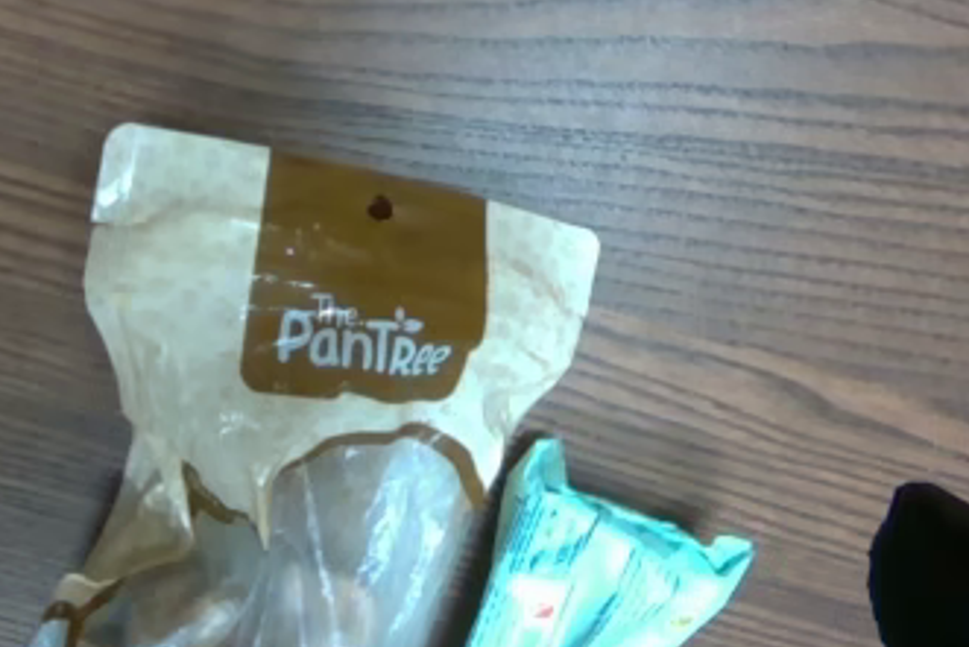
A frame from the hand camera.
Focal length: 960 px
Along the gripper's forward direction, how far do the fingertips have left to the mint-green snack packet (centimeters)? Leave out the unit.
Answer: 12.5
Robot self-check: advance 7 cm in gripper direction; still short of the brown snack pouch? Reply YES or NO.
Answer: YES.
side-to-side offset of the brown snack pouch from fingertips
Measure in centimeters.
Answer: 2.0 to the left
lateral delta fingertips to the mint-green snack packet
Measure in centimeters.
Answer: 5.5 to the right
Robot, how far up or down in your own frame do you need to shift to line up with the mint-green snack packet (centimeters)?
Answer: 15.1 down
